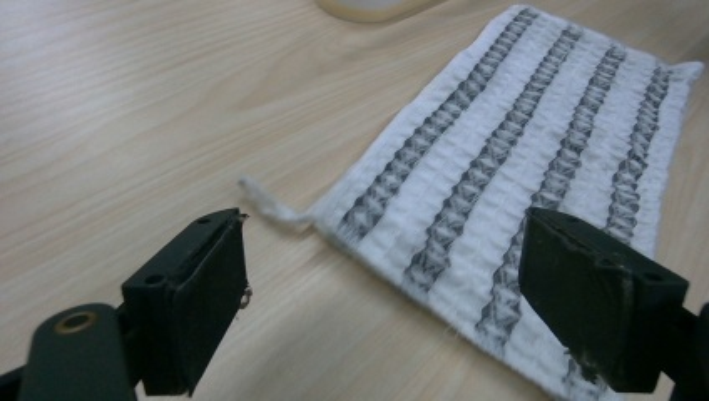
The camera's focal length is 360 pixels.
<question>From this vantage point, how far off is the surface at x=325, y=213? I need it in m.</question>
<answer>0.167 m</answer>
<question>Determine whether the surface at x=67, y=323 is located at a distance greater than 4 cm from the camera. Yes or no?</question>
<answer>Yes</answer>
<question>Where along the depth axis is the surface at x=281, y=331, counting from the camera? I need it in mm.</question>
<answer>135 mm</answer>
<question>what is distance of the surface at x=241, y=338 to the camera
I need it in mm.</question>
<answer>132 mm</answer>
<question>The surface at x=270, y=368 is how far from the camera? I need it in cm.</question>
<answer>12.7 cm</answer>
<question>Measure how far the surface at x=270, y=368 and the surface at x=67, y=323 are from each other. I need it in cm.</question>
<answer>7.9 cm</answer>
